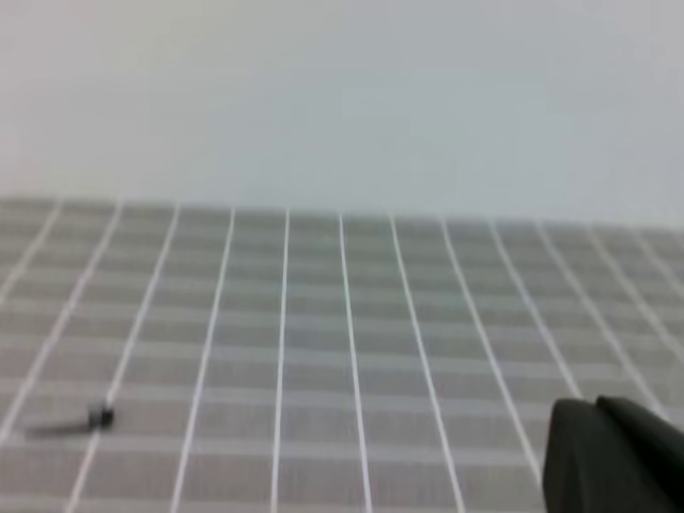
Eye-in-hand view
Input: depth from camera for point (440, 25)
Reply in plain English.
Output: From the viewpoint of this photo, point (440, 25) is 51.0 cm away.
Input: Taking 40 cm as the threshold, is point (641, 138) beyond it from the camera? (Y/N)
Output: Y
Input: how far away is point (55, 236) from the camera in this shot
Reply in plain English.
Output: The range from the camera to point (55, 236) is 50.4 cm.
